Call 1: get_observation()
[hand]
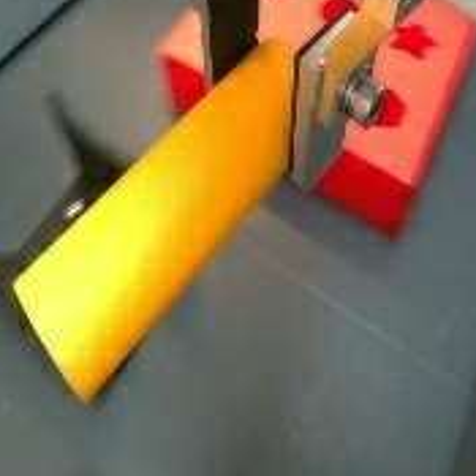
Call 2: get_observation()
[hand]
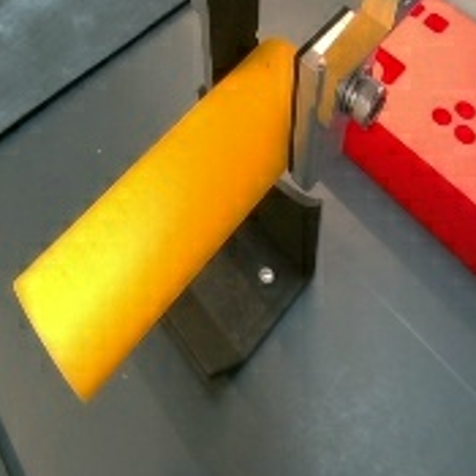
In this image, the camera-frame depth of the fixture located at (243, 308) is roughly 31.8 cm.
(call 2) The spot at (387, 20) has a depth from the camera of 10.7 cm.
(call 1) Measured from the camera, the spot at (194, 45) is 36.7 cm away.
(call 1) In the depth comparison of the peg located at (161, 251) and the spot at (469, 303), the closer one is the peg located at (161, 251).
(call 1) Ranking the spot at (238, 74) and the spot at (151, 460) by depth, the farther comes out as the spot at (151, 460).
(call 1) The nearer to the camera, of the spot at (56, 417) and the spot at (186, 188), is the spot at (186, 188).
